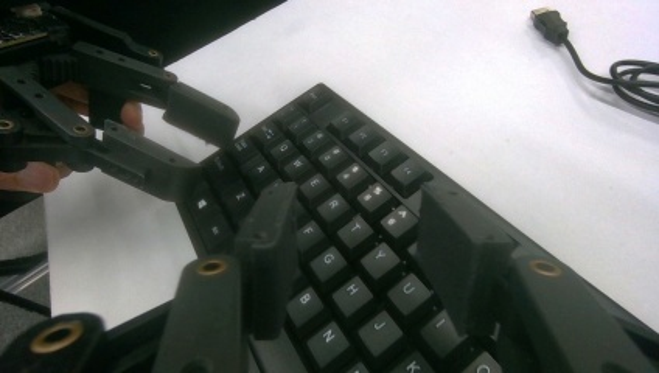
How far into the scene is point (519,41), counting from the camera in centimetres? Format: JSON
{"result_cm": 24.9}
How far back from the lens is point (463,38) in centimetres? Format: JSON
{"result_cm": 26.8}
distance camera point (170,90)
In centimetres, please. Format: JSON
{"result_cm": 18.6}
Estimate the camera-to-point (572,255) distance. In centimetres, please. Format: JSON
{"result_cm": 15.2}
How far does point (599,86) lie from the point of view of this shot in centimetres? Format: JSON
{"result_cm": 20.6}
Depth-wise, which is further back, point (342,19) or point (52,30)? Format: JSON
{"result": "point (342,19)"}
